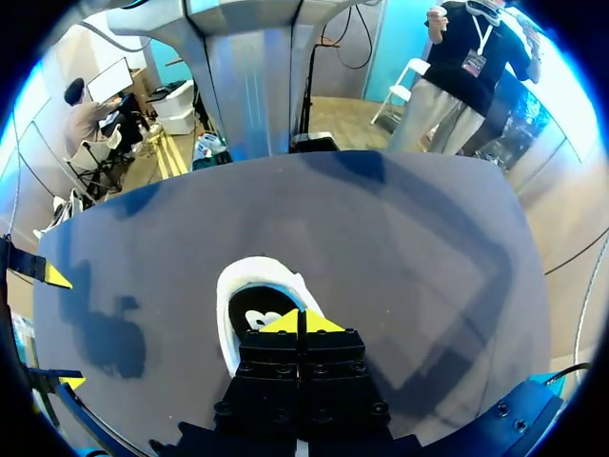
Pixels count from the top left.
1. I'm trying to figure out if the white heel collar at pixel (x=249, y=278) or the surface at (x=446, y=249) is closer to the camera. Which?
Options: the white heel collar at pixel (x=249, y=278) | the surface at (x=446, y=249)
the white heel collar at pixel (x=249, y=278)
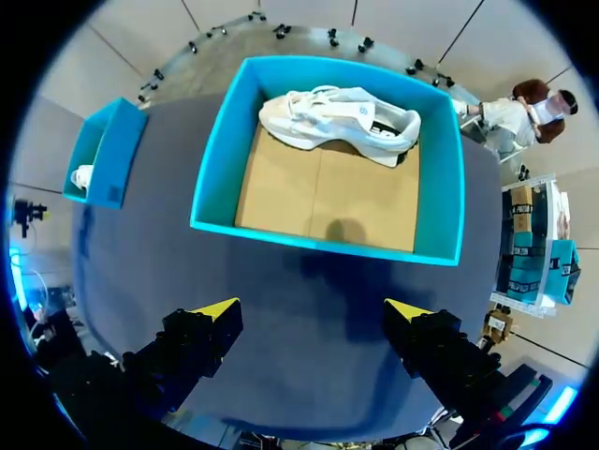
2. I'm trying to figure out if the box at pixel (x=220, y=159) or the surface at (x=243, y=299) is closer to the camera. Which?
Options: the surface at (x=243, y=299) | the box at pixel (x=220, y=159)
the box at pixel (x=220, y=159)
